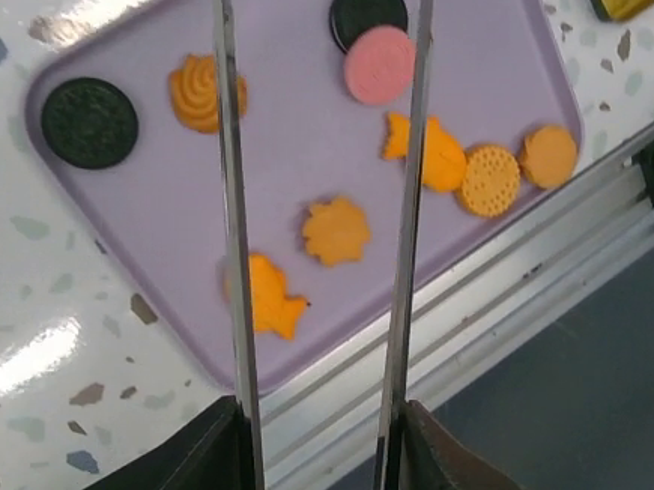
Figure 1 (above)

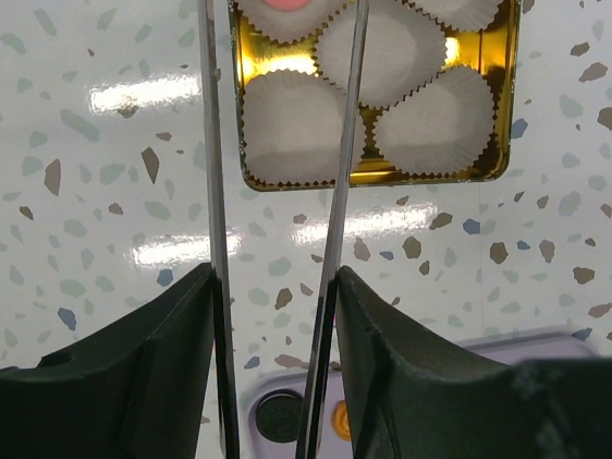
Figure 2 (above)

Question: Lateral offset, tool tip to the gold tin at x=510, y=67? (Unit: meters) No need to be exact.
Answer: right by 0.14

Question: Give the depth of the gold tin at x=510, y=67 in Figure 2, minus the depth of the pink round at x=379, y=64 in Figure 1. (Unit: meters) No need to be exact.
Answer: -0.08

